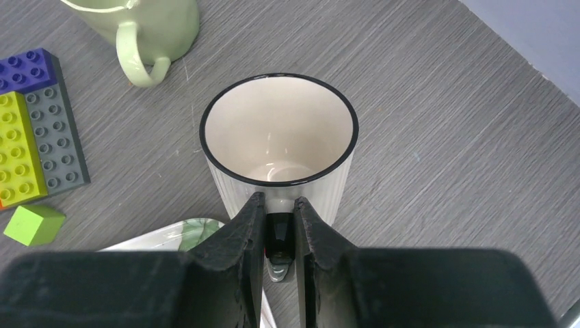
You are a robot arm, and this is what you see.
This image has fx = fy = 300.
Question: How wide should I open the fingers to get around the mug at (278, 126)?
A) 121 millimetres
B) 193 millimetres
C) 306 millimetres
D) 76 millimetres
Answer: D) 76 millimetres

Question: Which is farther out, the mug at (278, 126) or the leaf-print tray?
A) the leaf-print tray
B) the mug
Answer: A) the leaf-print tray

